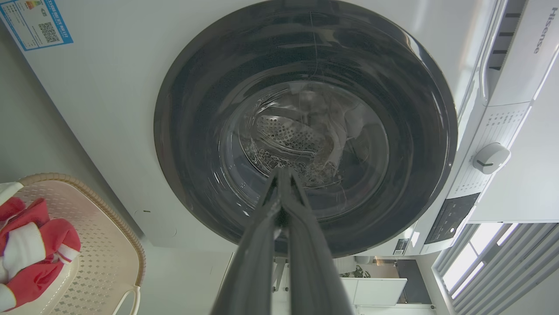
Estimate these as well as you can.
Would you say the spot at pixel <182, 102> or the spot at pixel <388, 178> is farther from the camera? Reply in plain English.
In terms of distance to the camera, between the spot at pixel <182, 102> and the spot at pixel <388, 178> the larger belongs to the spot at pixel <388, 178>.
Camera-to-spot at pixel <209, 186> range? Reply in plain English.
Measured from the camera, the spot at pixel <209, 186> is 41.3 cm away.
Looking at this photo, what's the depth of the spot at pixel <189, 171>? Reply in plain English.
Looking through the camera, the spot at pixel <189, 171> is about 39.3 cm away.
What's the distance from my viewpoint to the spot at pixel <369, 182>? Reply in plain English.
From the lens, the spot at pixel <369, 182> is about 40.2 cm away.
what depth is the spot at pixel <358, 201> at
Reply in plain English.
Along the camera's viewing axis, the spot at pixel <358, 201> is 42.1 cm out.
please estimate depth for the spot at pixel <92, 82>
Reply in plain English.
The z-distance from the camera to the spot at pixel <92, 82> is 36.0 cm.
